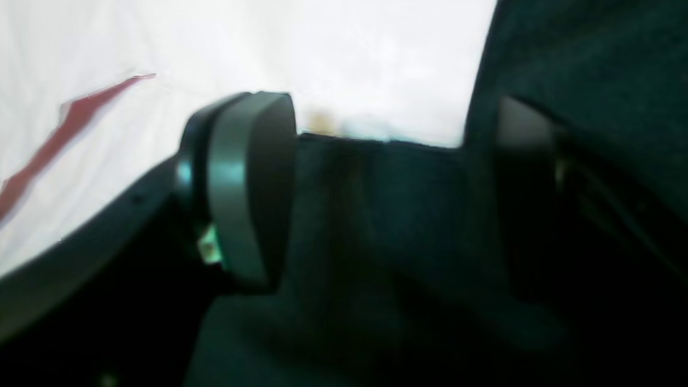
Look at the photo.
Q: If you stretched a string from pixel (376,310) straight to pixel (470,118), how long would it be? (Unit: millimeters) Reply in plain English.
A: Straight-line distance, pixel (376,310) to pixel (470,118): 61 millimeters.
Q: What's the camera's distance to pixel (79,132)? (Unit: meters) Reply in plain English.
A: Pixel (79,132) is at a depth of 0.246 meters.
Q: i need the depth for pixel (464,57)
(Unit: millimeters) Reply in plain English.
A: The camera is separated from pixel (464,57) by 124 millimeters.
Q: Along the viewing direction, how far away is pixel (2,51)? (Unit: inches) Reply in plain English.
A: The range from the camera to pixel (2,51) is 11.1 inches.
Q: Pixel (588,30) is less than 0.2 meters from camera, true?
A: yes
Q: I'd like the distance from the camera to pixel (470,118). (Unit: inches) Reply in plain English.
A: Looking through the camera, pixel (470,118) is about 4.8 inches away.
